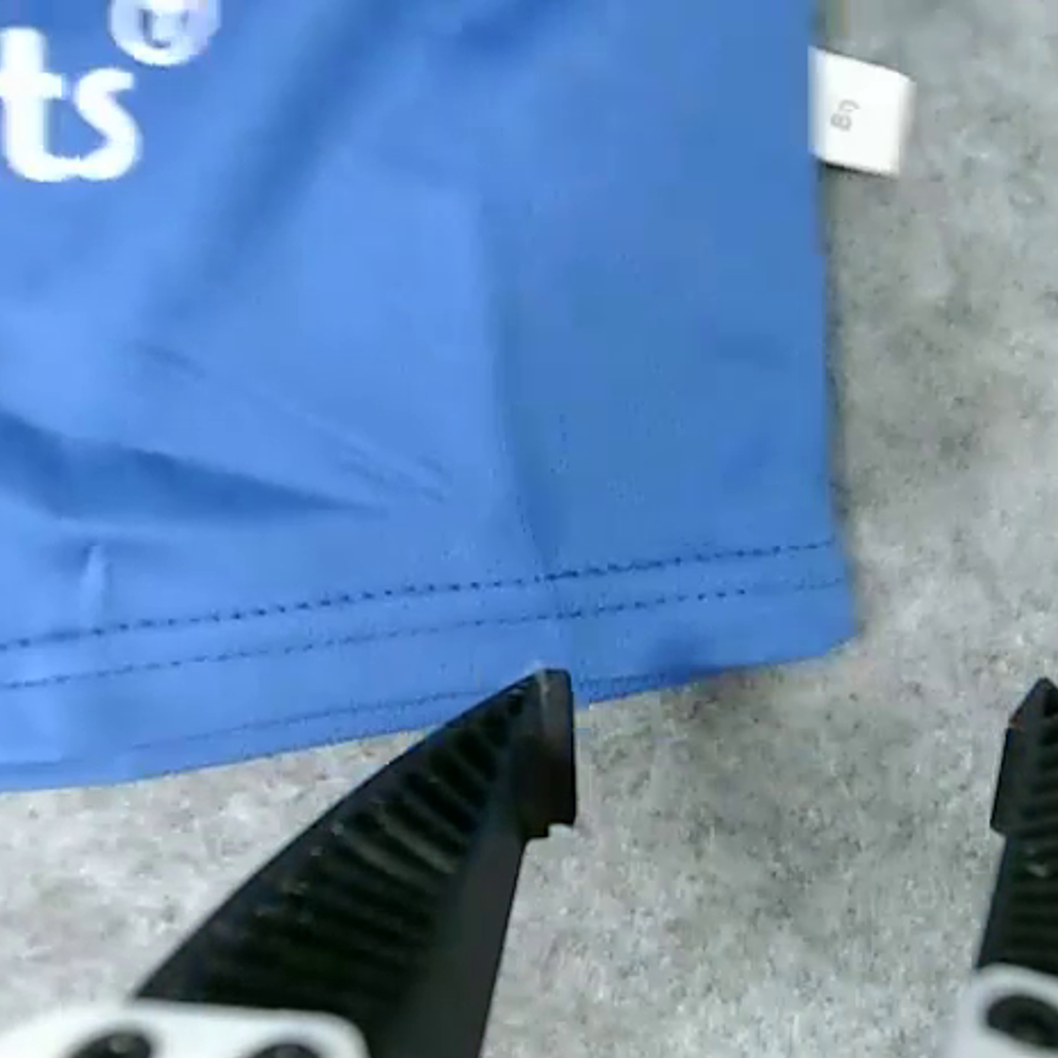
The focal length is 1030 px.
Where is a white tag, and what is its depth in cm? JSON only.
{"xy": [858, 101], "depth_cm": 15.6}
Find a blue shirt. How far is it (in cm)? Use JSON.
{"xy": [374, 374], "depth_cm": 15.4}
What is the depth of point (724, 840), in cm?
16.8
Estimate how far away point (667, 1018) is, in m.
0.17
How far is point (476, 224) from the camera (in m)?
0.15
